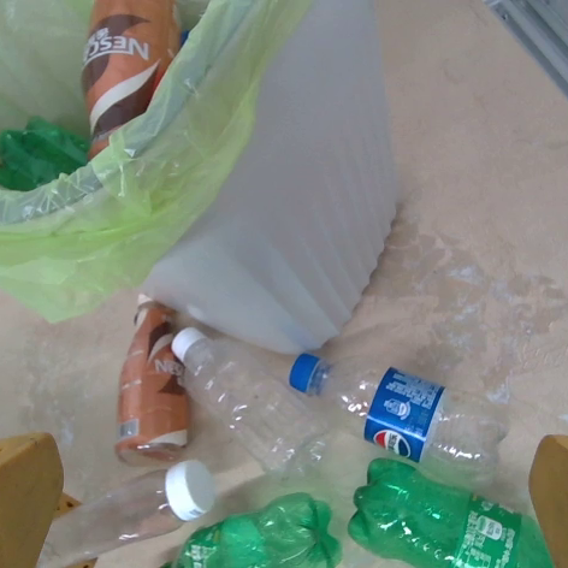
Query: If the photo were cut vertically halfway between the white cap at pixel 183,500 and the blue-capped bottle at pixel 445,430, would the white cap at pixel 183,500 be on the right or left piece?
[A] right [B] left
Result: B
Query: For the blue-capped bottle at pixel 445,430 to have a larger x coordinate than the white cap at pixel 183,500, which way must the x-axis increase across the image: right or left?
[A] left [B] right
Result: B
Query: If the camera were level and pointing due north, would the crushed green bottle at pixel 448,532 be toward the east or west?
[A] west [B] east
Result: B
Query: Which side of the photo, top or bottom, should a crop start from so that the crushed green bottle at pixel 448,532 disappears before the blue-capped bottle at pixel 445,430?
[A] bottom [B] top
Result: A
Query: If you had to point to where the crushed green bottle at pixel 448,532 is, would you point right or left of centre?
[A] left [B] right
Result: B
